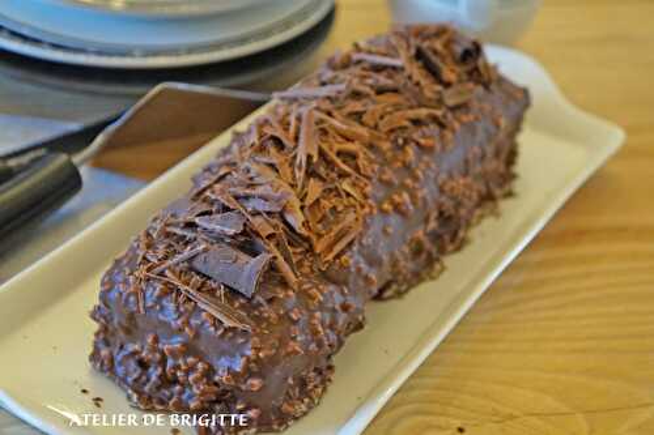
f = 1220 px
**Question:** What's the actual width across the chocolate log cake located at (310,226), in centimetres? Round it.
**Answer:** ~8 centimeters

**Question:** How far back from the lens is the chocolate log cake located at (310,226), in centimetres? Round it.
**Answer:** ~48 centimeters

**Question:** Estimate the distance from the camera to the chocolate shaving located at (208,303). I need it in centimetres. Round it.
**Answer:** ~45 centimeters

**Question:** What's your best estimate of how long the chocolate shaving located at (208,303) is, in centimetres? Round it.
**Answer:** ~4 centimeters

